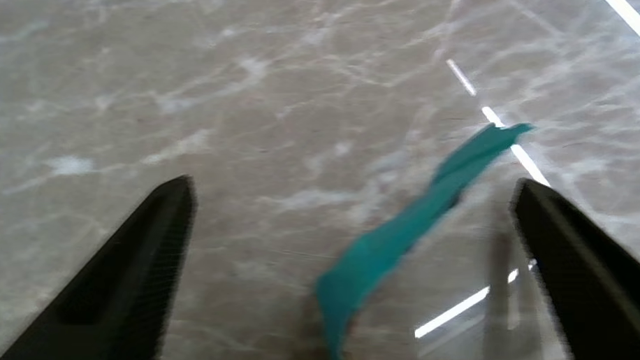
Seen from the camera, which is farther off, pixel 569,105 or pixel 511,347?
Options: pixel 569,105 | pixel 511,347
pixel 569,105
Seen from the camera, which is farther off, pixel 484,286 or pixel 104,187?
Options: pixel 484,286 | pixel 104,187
pixel 104,187
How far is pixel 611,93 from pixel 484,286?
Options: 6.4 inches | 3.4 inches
3.4 inches
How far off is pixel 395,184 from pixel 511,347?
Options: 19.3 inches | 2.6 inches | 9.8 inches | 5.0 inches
2.6 inches
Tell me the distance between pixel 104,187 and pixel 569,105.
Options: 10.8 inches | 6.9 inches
6.9 inches
